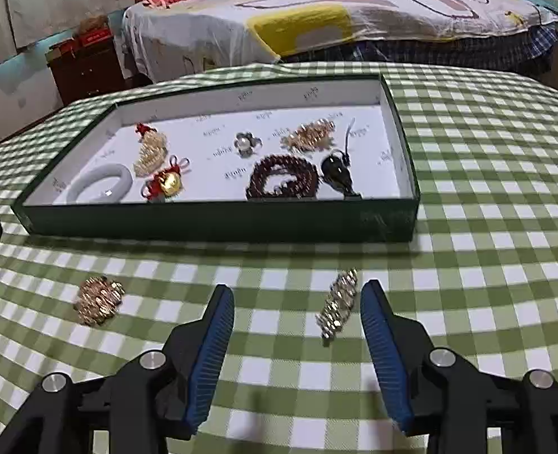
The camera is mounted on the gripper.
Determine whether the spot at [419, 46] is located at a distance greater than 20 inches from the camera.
Yep.
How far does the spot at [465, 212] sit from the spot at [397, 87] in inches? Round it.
8
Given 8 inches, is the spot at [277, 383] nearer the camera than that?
Yep.
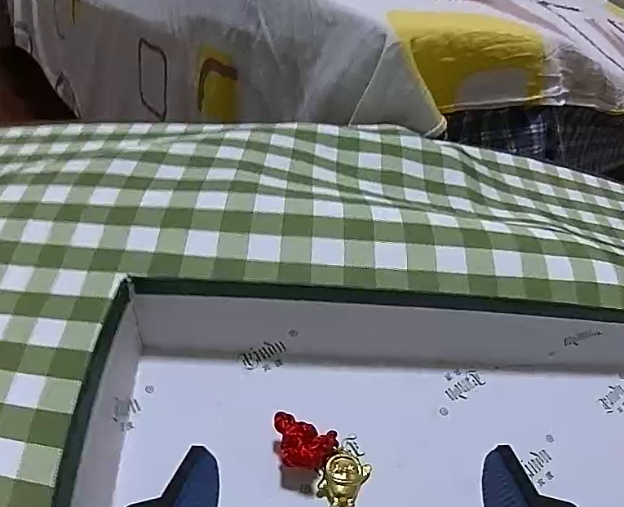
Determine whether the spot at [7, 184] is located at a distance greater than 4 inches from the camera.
Yep.
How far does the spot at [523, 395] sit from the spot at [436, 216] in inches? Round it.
4
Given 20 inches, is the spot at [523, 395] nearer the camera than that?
Yep.
